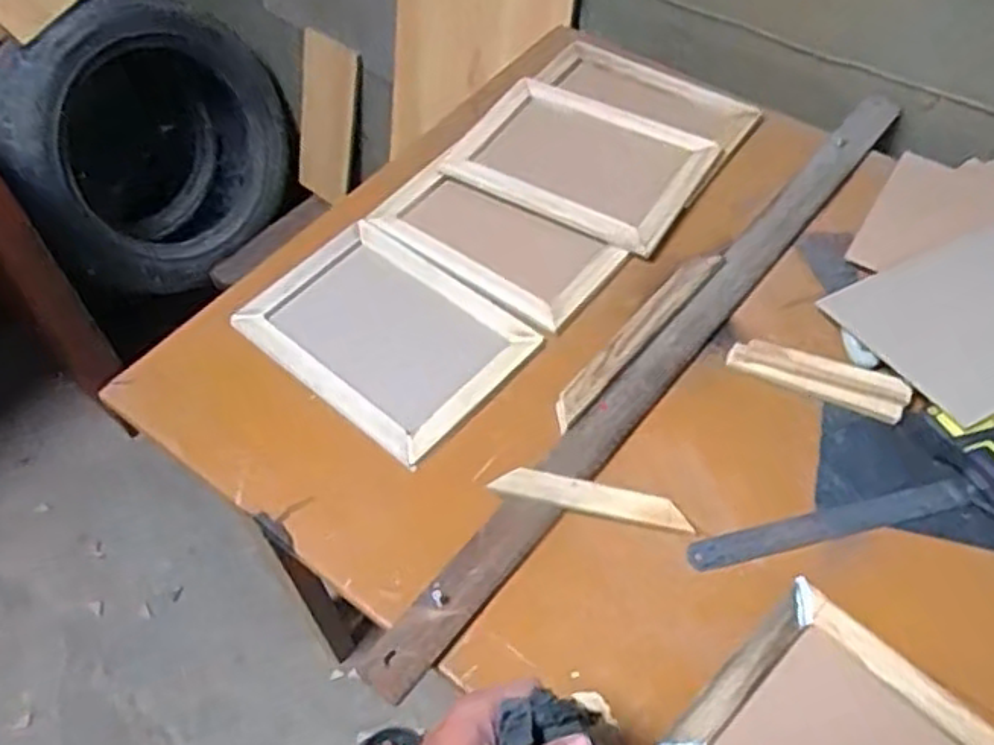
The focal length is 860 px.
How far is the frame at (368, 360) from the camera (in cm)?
96.3
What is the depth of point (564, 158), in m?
1.089
